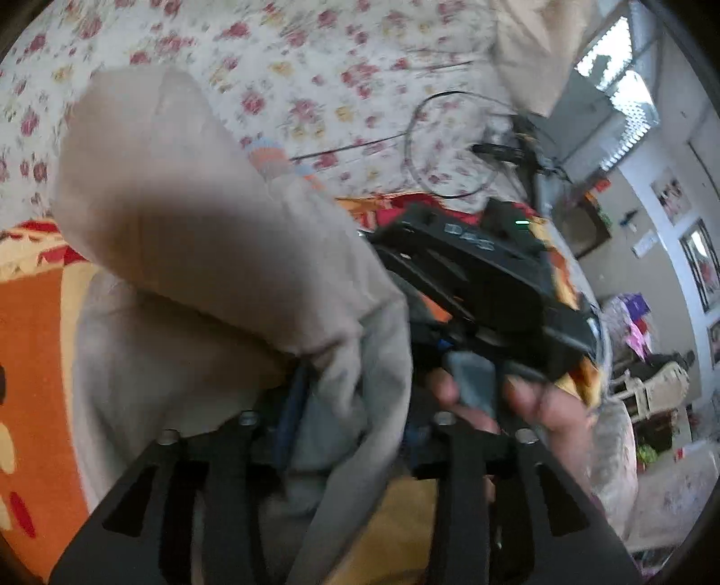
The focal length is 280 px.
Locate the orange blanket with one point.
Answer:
[32, 360]

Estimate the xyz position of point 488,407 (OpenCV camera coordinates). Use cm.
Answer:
(7.0, 5.5, 11.6)

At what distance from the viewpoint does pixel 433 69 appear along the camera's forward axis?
13.54 inches

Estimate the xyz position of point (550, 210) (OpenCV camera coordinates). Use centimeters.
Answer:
(47.0, -19.5, 49.4)

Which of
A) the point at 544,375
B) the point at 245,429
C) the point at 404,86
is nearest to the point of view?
the point at 245,429

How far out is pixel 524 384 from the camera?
0.376 feet

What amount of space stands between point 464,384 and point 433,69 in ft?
1.621

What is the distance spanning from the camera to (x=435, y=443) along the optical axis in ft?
0.225

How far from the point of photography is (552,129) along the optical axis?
54.9 centimetres

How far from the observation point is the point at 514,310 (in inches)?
4.44

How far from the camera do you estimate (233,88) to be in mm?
218

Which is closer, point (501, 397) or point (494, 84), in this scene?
point (501, 397)

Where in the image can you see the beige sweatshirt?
(216, 252)

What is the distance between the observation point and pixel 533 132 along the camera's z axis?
0.430 meters

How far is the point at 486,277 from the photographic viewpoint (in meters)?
0.111

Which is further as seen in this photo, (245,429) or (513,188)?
(513,188)

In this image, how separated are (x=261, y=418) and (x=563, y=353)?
0.138 meters

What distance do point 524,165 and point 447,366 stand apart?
0.547 meters

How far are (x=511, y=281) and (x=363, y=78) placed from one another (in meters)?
0.358
